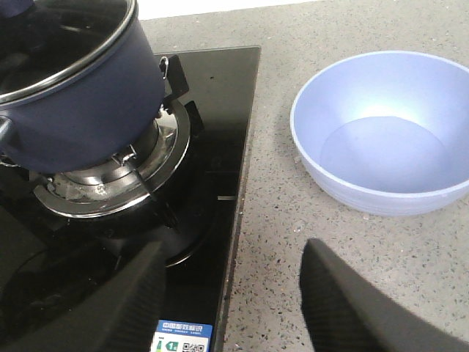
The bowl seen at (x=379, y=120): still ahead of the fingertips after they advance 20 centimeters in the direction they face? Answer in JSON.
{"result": true}
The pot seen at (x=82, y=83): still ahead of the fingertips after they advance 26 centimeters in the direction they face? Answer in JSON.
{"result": false}
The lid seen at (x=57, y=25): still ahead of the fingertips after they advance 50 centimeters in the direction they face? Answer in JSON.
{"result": false}
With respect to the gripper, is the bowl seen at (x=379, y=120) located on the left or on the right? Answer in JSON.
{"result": "right"}
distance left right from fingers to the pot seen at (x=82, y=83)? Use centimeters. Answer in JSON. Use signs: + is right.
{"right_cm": -10.4}
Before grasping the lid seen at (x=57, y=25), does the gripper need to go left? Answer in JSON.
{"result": true}
